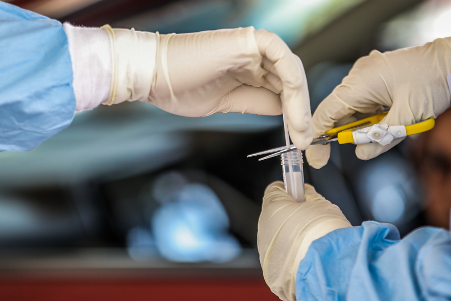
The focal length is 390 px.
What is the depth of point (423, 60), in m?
0.342
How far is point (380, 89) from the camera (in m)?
0.348
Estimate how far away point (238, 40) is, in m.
0.283
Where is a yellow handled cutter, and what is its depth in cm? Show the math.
Pixel: (357, 133)
Edge pixels: (247, 156), (434, 120)
Size in the image = √((434 - 247)² + (156 - 120)²) = 190 px
Real size ≈ 16.1 cm
Distance = focal length · real size / size in the image = 390 · 16.1 / 190 = 33.0 cm
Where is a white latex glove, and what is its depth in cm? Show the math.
Pixel: (194, 74)
Edge pixels: (71, 57), (307, 90)
Size in the image = √((307 - 71)² + (90 - 57)²) = 238 px
Real size ≈ 17.7 cm
Distance = focal length · real size / size in the image = 390 · 17.7 / 238 = 29.0 cm
